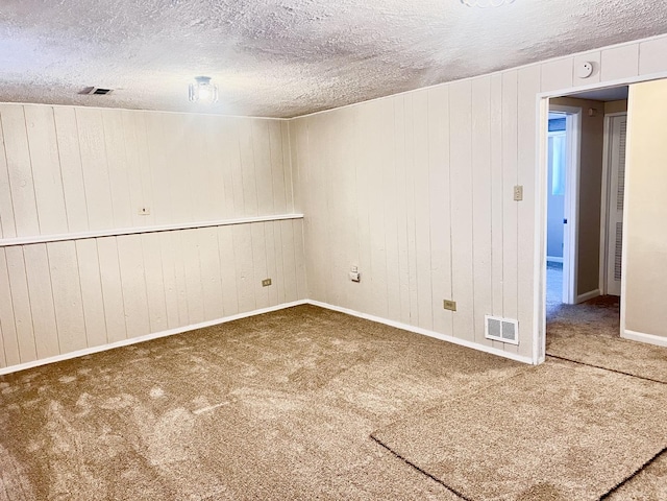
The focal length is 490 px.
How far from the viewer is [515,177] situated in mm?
3674

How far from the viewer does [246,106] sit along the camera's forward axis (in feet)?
15.5

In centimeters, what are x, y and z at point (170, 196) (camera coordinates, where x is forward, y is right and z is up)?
(489, -163, 54)

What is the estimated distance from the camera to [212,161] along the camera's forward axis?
5.14 m

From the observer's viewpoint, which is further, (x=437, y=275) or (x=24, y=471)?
(x=437, y=275)

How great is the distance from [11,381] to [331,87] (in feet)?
11.3

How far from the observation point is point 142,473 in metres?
2.51

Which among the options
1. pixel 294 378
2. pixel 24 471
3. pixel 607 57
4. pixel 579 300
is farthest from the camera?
pixel 579 300

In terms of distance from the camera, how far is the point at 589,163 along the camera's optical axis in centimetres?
542

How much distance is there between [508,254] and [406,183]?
3.85ft

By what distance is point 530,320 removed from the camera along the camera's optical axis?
369 cm

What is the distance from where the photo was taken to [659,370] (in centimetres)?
352

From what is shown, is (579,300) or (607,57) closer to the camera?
(607,57)

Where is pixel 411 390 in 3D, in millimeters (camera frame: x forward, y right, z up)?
(3334, 529, -955)

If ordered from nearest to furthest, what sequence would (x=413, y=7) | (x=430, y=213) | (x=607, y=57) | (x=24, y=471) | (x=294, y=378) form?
(x=413, y=7) < (x=24, y=471) < (x=607, y=57) < (x=294, y=378) < (x=430, y=213)

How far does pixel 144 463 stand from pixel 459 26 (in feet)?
9.11

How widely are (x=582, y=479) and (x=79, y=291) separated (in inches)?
161

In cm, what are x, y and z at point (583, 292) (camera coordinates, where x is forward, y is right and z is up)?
(559, 285, -48)

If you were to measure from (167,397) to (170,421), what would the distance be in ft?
1.31

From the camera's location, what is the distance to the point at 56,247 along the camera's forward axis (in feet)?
14.0

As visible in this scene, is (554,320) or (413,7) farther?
(554,320)

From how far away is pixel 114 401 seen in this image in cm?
340

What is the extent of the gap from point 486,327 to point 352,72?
2.25m
